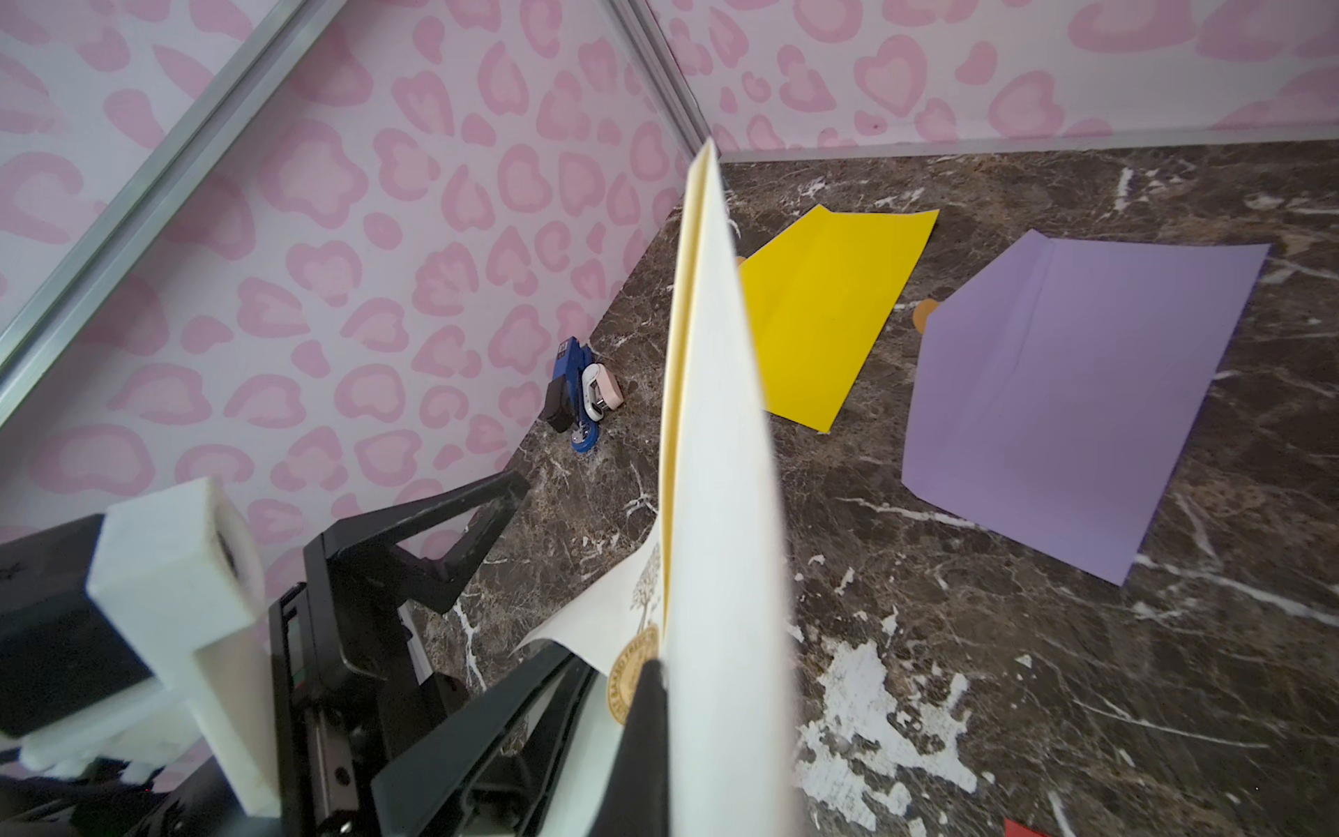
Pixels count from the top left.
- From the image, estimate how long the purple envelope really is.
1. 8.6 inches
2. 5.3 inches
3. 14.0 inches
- 1.
